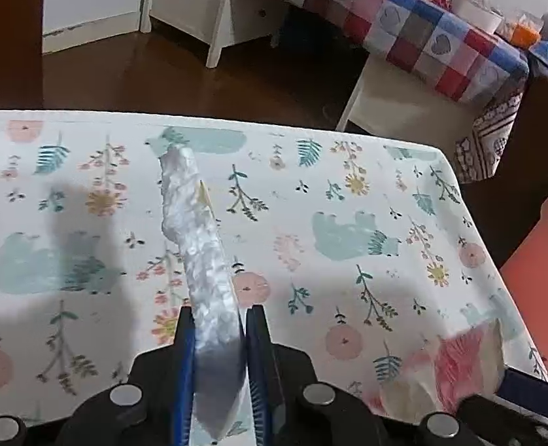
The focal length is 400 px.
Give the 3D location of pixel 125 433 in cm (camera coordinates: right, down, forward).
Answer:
(-2.9, 4.3, 7.0)

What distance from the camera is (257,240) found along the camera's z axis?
227mm

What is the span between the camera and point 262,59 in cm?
151.7

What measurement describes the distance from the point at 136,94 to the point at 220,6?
0.420m

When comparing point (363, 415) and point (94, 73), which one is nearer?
point (363, 415)

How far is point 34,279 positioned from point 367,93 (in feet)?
3.668

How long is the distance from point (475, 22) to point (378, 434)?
1.218 meters

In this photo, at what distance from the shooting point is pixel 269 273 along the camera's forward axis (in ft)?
0.704

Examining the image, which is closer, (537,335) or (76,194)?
(76,194)

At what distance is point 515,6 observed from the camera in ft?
3.768

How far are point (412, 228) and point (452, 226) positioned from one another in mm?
41

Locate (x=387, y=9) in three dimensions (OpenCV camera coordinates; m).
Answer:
(0.308, -0.543, 0.910)

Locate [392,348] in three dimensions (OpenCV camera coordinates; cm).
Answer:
(6.6, 6.8, 20.9)

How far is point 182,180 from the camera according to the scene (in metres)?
0.127

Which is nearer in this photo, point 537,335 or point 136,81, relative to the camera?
point 537,335

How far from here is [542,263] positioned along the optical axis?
284 mm

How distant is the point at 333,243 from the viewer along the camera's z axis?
9.65 inches

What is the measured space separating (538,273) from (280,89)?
4.039ft

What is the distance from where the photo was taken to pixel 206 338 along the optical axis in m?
0.107

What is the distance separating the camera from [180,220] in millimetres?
122

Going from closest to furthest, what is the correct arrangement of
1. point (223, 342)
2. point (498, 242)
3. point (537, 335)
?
1. point (223, 342)
2. point (537, 335)
3. point (498, 242)

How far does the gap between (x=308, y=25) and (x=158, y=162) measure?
1568 mm

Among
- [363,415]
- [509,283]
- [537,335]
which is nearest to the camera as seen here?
[363,415]
